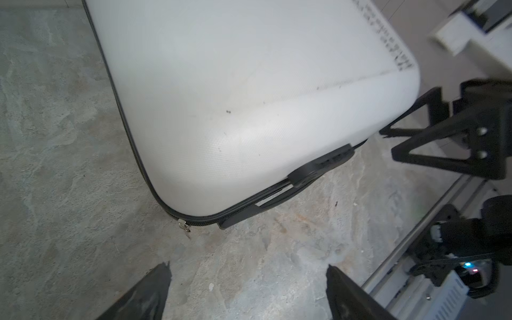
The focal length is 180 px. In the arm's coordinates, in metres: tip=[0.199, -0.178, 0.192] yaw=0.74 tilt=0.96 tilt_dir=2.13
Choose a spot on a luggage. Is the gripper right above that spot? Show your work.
Luggage: at (255, 88)
Where the gripper would land: (212, 270)
Error right in the image ≈ -0.001 m
Error up in the image ≈ 0.095 m
Image right, in the arm's axes = (cos(yaw), sin(yaw)) = (cos(0.74), sin(0.74)) = (0.738, 0.674)
Image up, in the arm's axes = (-sin(yaw), cos(yaw)) = (-0.674, 0.738)
Move = error right · image right + error up · image up = -0.001 · (0.738, 0.674) + 0.095 · (-0.674, 0.738) = (-0.065, 0.069) m
Target = tip + move = (0.199, -0.178) + (-0.065, 0.069) = (0.134, -0.109) m
Length of the move = √((-0.065)² + 0.069²) = 0.095 m
Lined up (within 0.02 m)? 0.095 ≥ 0.02, so no
